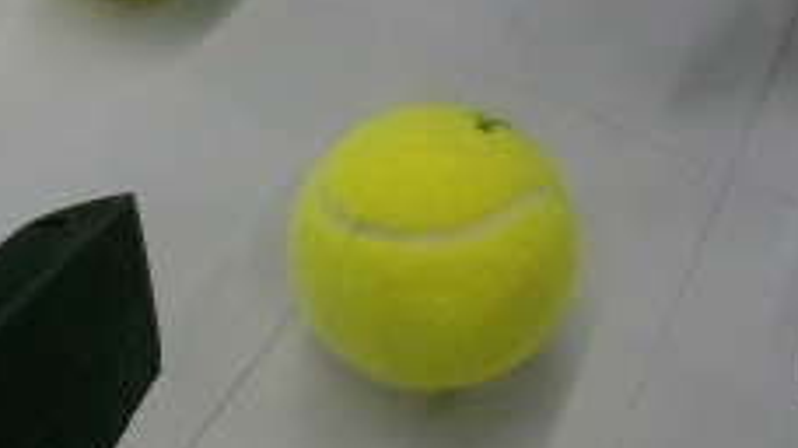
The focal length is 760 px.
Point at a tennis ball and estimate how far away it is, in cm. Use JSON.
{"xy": [432, 225], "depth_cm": 15.1}
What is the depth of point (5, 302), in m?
0.07
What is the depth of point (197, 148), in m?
0.24
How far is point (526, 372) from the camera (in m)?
0.20
